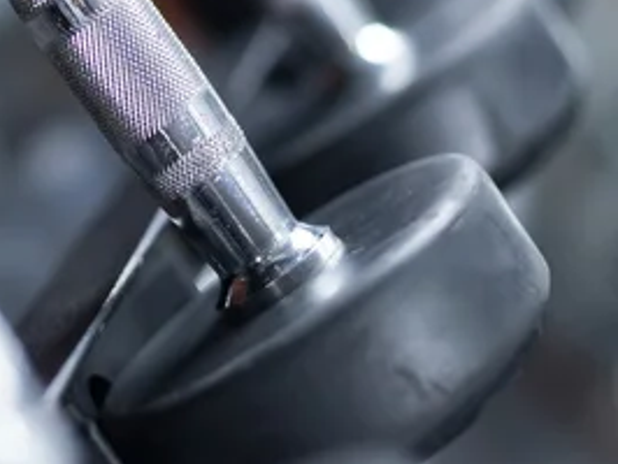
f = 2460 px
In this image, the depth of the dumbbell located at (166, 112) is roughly 648 millimeters.
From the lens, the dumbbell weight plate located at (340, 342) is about 613 millimeters away.
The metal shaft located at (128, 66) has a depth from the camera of 644 millimeters.
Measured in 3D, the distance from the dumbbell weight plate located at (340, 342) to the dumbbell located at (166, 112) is 79 millimeters.
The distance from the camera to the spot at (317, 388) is 611 millimeters.
